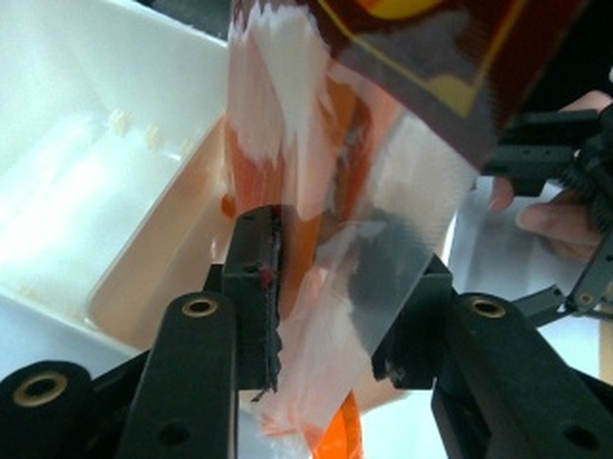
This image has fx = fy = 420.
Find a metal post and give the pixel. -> No metal post in view
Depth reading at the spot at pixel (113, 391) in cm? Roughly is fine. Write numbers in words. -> Six centimetres
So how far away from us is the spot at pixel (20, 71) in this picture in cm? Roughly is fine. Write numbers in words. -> Twenty-one centimetres
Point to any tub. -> (18, 115)
